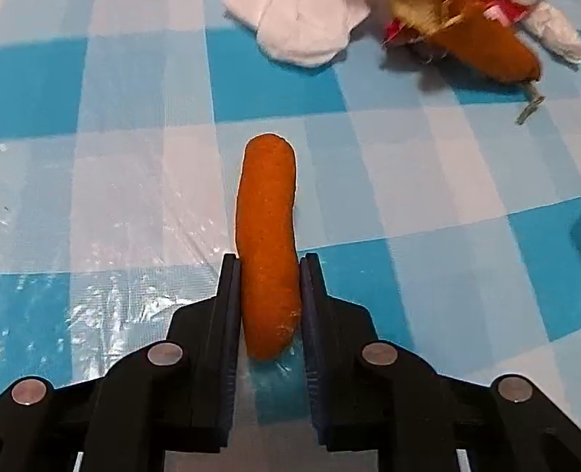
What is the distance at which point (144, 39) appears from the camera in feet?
0.589

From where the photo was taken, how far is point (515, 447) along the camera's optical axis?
5.8 cm

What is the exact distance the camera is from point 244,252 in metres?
0.123

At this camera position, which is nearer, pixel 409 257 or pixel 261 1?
pixel 409 257

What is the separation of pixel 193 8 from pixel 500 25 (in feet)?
0.476

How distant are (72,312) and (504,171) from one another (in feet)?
0.583

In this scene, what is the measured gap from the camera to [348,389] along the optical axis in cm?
7.9

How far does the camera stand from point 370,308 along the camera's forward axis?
0.486 feet

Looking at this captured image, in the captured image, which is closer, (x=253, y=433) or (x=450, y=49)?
(x=253, y=433)

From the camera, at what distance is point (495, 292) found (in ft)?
0.508

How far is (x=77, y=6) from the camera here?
0.597 feet

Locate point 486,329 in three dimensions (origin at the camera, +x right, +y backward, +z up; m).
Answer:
(0.070, -0.149, -0.036)

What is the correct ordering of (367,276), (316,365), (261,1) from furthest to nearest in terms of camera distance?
(261,1) → (367,276) → (316,365)

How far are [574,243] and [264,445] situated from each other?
5.84 inches

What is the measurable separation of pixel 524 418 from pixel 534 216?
130 millimetres

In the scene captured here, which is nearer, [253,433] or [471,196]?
[253,433]

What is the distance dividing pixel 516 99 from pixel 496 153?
4.0 centimetres

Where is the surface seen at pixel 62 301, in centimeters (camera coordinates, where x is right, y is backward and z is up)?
(-7.4, -13.4, -2.4)

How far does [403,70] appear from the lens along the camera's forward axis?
19.3 cm

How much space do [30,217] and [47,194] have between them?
0.036 feet

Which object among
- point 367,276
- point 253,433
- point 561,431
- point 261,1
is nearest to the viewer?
point 561,431

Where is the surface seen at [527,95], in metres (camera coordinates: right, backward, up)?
(0.123, -0.198, 0.066)

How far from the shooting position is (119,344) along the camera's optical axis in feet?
0.432
